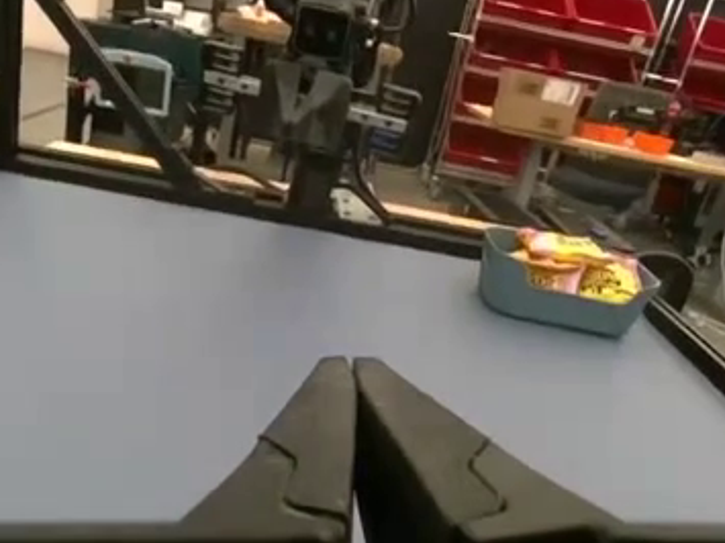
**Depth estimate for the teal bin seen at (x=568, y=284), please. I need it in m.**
0.63 metres

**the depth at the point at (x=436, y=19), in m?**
4.17 metres

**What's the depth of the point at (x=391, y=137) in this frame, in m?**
0.57 metres

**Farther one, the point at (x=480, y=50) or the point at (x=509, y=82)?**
the point at (x=480, y=50)

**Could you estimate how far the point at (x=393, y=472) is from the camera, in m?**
0.08 metres

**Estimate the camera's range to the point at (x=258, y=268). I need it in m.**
0.61 metres

